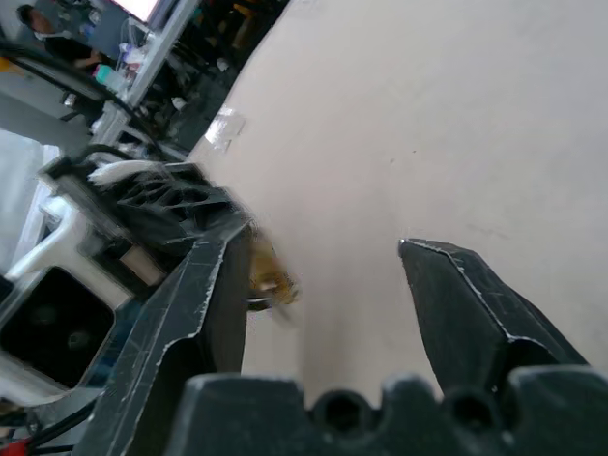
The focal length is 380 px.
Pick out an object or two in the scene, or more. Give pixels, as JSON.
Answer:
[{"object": "padlock", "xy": [271, 281]}]

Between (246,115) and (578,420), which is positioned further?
(246,115)

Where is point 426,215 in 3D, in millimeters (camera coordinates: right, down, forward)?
(68, -7, 212)

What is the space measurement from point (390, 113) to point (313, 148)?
0.079 meters

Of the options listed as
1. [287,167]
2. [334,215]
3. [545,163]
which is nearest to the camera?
[545,163]

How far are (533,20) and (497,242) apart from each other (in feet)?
0.437

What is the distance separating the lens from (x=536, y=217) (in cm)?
16.8

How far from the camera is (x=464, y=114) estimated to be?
0.222 metres

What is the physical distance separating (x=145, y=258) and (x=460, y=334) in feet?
0.409

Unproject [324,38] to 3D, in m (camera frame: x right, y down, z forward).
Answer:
(0.022, -0.202, 0.405)

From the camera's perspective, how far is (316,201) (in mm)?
293

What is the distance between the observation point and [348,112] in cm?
31.2

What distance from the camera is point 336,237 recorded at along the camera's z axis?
25.9 centimetres

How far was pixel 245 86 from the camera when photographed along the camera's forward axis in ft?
1.714

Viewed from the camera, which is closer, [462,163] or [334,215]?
[462,163]

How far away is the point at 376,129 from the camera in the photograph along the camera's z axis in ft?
0.904

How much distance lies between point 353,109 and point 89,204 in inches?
8.72

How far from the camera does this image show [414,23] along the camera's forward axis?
295 mm
